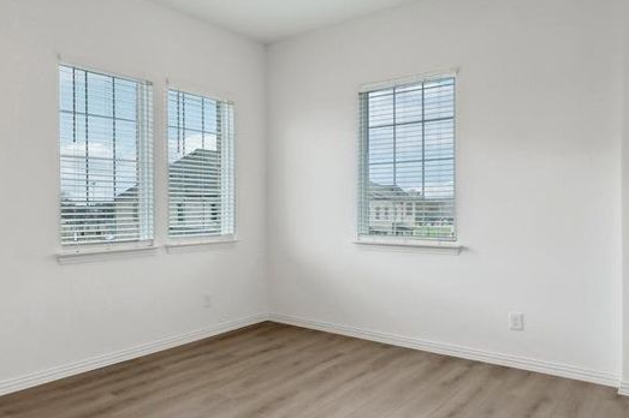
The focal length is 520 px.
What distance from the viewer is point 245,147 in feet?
17.3

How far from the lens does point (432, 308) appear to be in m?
4.52

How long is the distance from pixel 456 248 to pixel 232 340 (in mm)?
2094

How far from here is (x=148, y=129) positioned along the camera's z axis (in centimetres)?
418

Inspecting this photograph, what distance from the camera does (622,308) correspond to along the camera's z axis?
145 inches

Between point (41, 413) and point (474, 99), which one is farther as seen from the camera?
point (474, 99)

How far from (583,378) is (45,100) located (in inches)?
167

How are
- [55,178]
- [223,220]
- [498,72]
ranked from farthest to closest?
[223,220], [498,72], [55,178]

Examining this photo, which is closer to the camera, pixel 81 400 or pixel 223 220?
pixel 81 400

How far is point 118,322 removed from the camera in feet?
12.9

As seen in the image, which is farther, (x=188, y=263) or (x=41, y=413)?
(x=188, y=263)

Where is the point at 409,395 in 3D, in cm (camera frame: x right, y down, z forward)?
(59, 121, 346)

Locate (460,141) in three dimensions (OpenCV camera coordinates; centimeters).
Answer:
(114, -54, 440)

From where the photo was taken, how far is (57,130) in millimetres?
3492

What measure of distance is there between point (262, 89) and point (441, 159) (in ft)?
6.76

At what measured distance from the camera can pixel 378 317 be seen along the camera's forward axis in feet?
15.7

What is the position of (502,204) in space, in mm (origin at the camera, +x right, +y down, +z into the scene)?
(1404, -29, 4230)

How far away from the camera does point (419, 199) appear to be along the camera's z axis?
15.1ft

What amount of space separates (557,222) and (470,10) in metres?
1.78

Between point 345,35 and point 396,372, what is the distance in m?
3.04

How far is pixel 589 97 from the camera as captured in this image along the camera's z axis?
3898 millimetres

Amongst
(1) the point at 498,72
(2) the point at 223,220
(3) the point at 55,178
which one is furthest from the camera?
(2) the point at 223,220

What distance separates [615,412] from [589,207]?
135 cm
